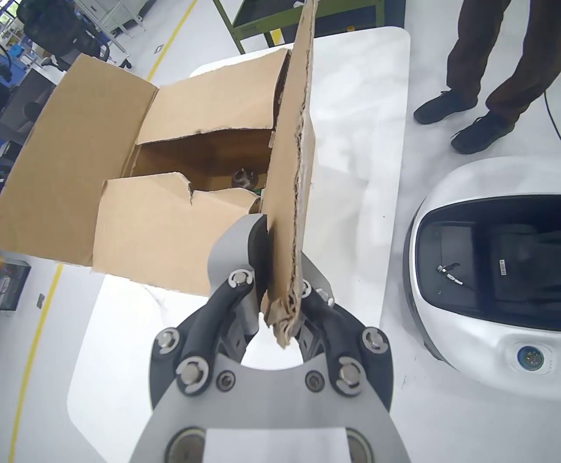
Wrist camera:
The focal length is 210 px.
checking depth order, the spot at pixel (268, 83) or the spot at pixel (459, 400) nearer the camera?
spot at pixel (268, 83)
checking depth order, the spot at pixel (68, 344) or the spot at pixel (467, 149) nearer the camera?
spot at pixel (467, 149)
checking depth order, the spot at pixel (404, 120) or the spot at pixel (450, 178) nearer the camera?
spot at pixel (404, 120)
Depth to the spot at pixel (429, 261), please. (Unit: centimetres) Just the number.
57.6
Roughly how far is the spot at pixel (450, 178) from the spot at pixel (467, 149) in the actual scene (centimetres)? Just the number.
45.5
